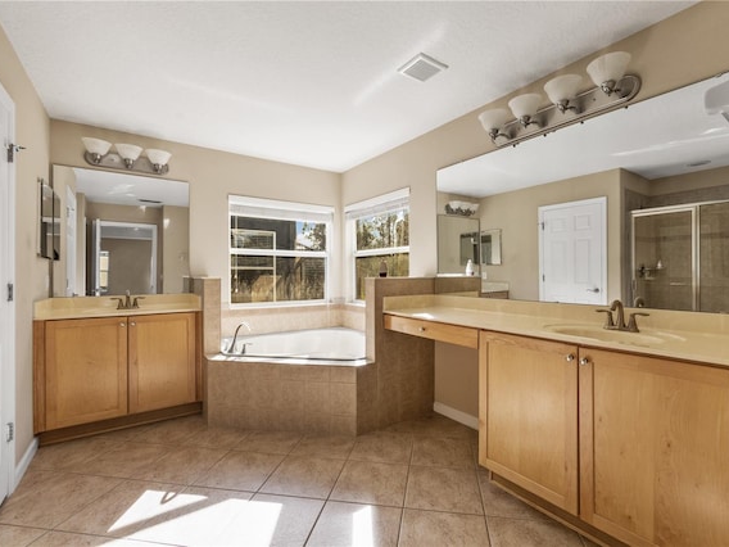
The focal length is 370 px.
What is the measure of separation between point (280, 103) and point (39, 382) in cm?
244

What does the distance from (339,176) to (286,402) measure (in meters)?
2.64

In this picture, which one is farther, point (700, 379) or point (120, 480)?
point (120, 480)

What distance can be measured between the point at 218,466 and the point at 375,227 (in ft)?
8.63

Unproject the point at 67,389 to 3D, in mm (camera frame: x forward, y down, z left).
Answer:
(2621, 785, 2002)

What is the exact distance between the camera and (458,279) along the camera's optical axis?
2894 millimetres

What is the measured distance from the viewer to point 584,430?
1480 millimetres

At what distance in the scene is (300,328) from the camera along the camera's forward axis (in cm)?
406

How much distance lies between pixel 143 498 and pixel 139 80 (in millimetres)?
2405

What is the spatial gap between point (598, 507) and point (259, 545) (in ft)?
4.61

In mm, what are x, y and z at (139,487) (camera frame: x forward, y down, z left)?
(2055, 1143, 1200)

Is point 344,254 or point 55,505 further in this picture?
point 344,254

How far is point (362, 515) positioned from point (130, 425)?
2057 mm

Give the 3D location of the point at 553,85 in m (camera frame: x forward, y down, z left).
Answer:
(2.03, -1.05, -1.06)

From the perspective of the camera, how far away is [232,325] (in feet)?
12.2

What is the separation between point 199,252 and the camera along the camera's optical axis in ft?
11.6

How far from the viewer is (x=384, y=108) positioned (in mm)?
2707

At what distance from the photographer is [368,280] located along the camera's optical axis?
109 inches

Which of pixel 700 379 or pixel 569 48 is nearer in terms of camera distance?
pixel 700 379

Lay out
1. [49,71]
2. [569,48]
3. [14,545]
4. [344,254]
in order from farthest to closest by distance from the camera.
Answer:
[344,254] → [49,71] → [569,48] → [14,545]

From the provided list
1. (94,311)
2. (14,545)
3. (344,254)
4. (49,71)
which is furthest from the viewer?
(344,254)

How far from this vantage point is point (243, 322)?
3.69 metres

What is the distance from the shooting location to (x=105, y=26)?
1.92 metres
